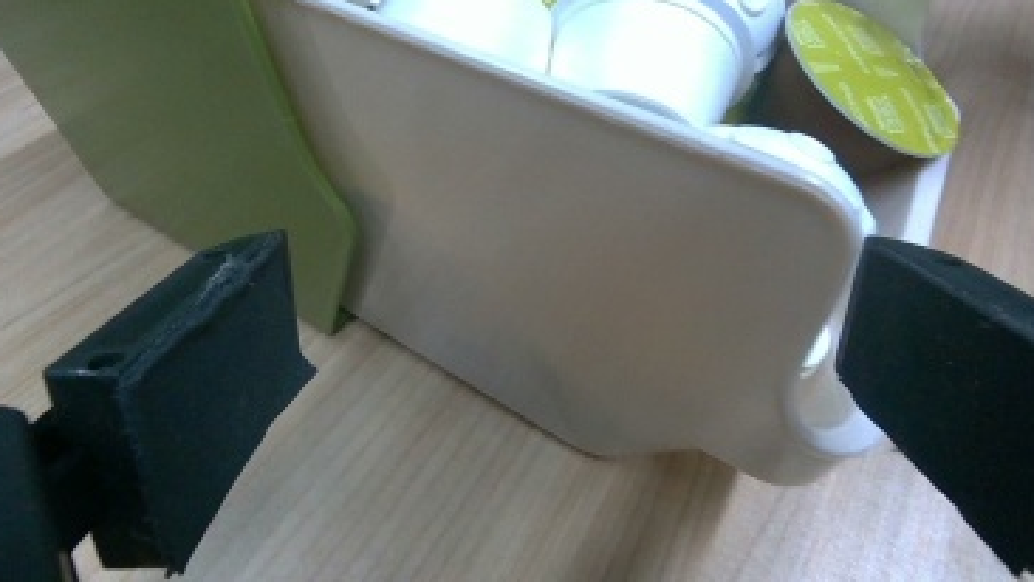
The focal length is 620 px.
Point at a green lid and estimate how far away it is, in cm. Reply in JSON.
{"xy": [863, 66], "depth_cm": 15.6}
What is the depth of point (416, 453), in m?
0.167
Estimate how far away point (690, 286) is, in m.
0.083
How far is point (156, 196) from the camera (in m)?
0.196
